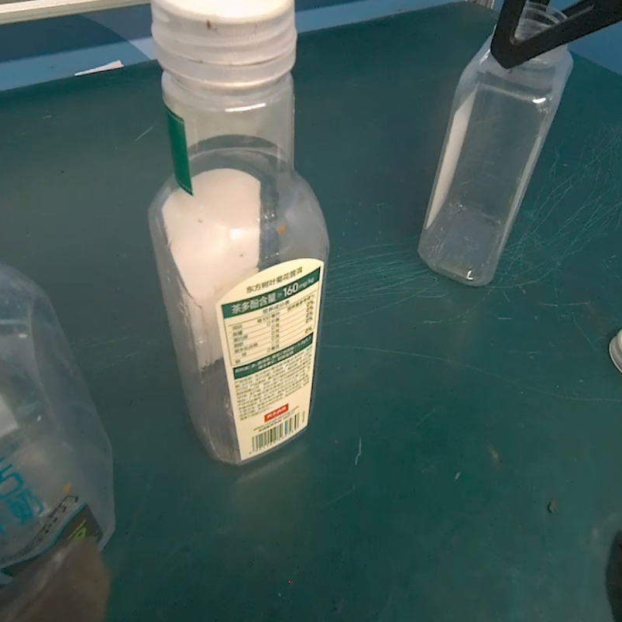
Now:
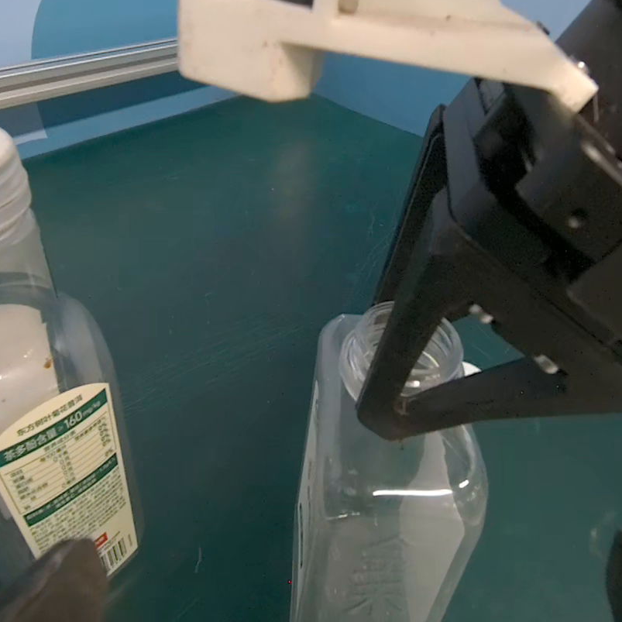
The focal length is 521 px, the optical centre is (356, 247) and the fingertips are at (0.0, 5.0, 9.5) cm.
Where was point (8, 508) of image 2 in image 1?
[224, 358]
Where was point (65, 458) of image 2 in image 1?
[276, 324]
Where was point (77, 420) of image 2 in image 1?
[292, 291]
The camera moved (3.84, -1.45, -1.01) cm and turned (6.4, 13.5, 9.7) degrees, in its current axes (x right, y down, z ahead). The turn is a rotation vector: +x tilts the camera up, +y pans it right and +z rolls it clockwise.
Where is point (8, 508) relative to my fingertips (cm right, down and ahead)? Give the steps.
In image 1: (224, 358)
Lens distortion: small
Corrected for the turn = (224, 358) rotated by (-6.4, -13.5, -9.7) degrees = (105, 469)
Shift in x = 105 - 8 = 97 px
Pixels from centre = 105 - 356 = -251 px
Depth = (focal length * move right - pixels from centre * move ahead) / shift = (521 * 3.84 - (-251) * (-1.01)) / 97 = (2000.64 - 253.51) / 97 = 1747.13 / 97 = 18.0 cm
Right of the camera: about -12.0 cm
Down from the camera: about 8.4 cm
Offset = (right, down, depth) - fingertips = (-12.0, 8.4, 18.0) - (0.0, 5.0, 9.5) = (-12.0, 3.4, 8.5) cm
Between the fingers? no
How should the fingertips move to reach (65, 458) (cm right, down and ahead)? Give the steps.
In image 1: (276, 324)
Lens distortion: small
Corrected for the turn = (276, 324) rotated by (-6.4, -13.5, -9.7) degrees = (161, 417)
Shift in x = 161 - 65 = 96 px
Pixels from centre = 161 - 356 = -195 px
Depth = (focal length * move right - pixels from centre * move ahead) / shift = (521 * 3.84 - (-195) * (-1.01)) / 96 = (2000.64 - 196.95) / 96 = 1803.69 / 96 = 18.8 cm
Right of the camera: about -10.5 cm
Down from the camera: about 7.1 cm
Offset = (right, down, depth) - fingertips = (-10.5, 7.1, 18.8) - (0.0, 5.0, 9.5) = (-10.5, 2.1, 9.3) cm
Between the fingers? no
